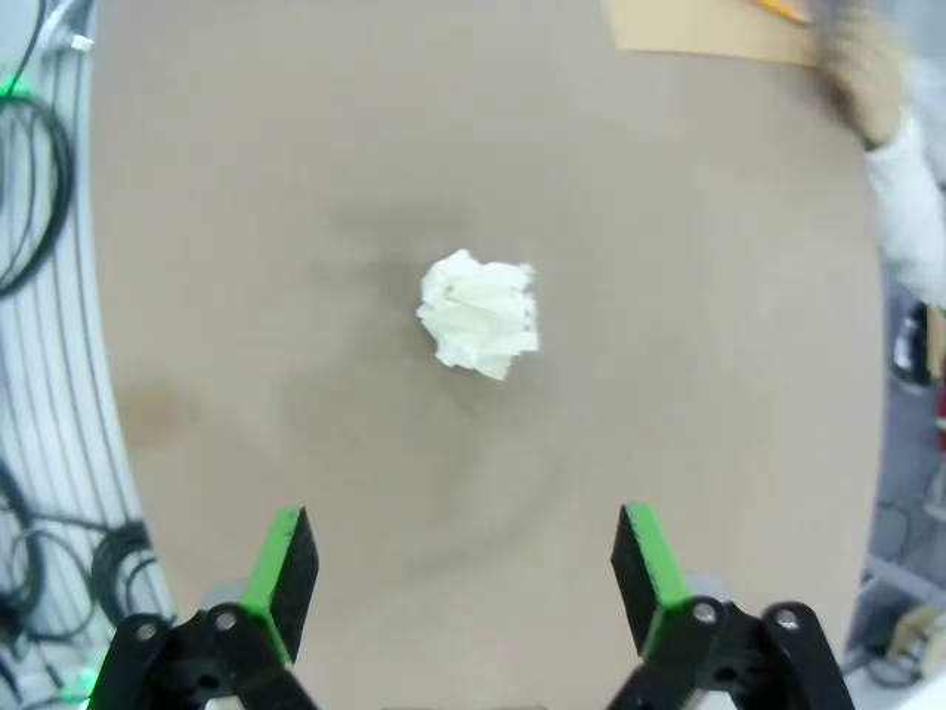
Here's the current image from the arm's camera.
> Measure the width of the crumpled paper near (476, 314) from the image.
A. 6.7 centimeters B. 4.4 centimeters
A.
